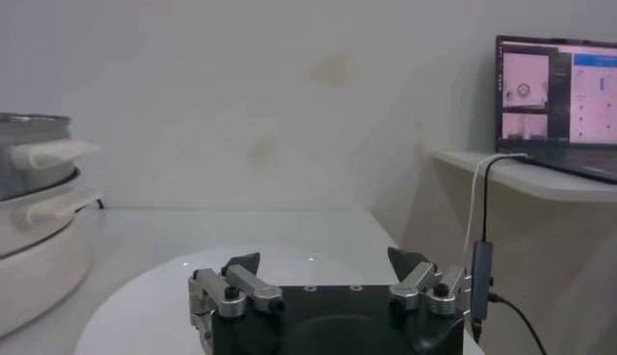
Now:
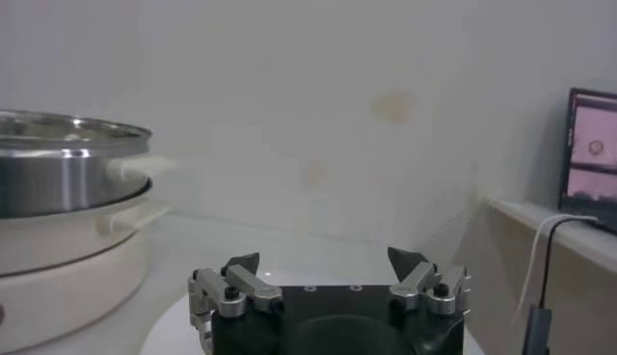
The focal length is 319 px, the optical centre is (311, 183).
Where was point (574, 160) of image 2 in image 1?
[505, 104]
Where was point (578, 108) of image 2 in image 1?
[505, 54]
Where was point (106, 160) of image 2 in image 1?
[11, 148]
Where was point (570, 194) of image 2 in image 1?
[504, 137]
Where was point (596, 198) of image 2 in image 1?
[527, 137]
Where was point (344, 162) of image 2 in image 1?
[291, 133]
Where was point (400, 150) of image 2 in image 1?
[345, 115]
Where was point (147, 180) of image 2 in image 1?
[74, 170]
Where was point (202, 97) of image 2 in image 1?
[134, 82]
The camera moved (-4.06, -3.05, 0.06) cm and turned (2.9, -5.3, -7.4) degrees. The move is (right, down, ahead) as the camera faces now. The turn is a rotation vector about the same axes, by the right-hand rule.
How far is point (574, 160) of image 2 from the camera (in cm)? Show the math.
Match in image 1: (505, 104)
Lens distortion: small
Without the rotation = (505, 104) rotated by (-2.9, 5.3, 7.4) degrees = (554, 145)
Disparity in x = 554 - 574 = -20 px
Pixels from centre = 554 - 311 = 243 px
Depth = (focal length * move right - pixels from centre * move ahead) / disparity = (319 * (-4.06) - 243 * 0.06) / (-20) = (-1295.14 - 14.58) / (-20) = -1309.72 / (-20) = 65.5 cm
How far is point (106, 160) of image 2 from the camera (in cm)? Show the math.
Match in image 1: (11, 148)
Lens distortion: small
Without the rotation = (11, 148) rotated by (-2.9, 5.3, 7.4) degrees = (69, 133)
Disparity in x = 69 - 106 = -37 px
Pixels from centre = 69 - 311 = -242 px
Depth = (focal length * move right - pixels from centre * move ahead) / disparity = (319 * (-4.06) - (-242) * 0.06) / (-37) = (-1295.14 - (-14.52)) / (-37) = -1280.62 / (-37) = 34.6 cm
